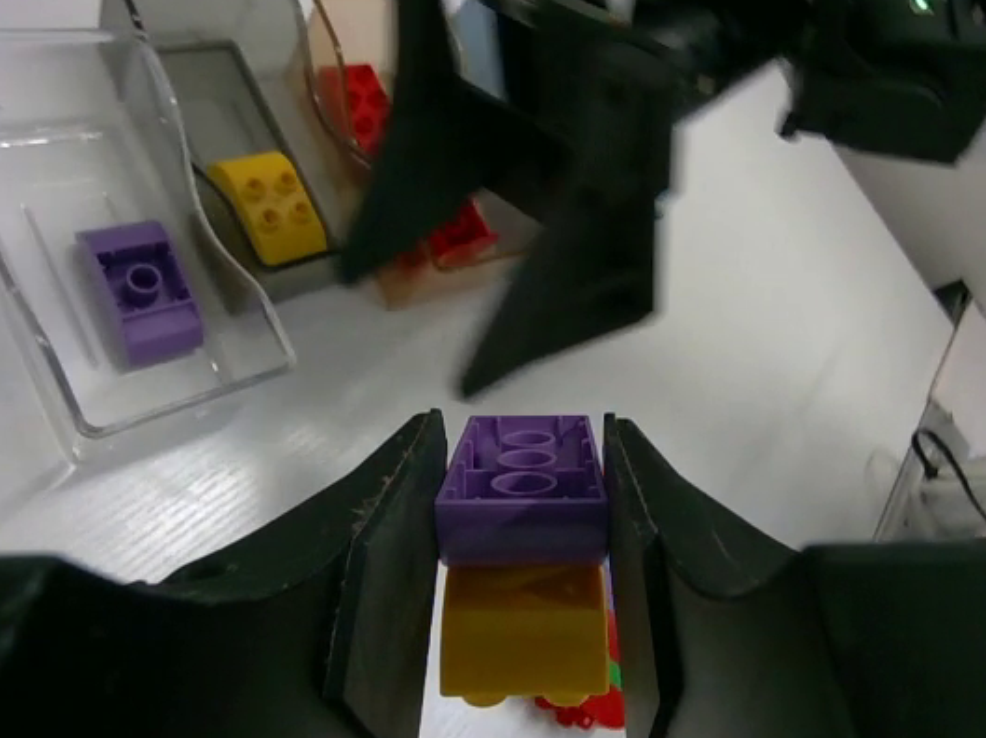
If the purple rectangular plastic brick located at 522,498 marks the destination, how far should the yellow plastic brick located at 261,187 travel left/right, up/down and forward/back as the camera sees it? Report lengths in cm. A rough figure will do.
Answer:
13 centimetres to the right; 10 centimetres down; 20 centimetres back
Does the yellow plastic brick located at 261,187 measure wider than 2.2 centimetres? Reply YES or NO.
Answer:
YES
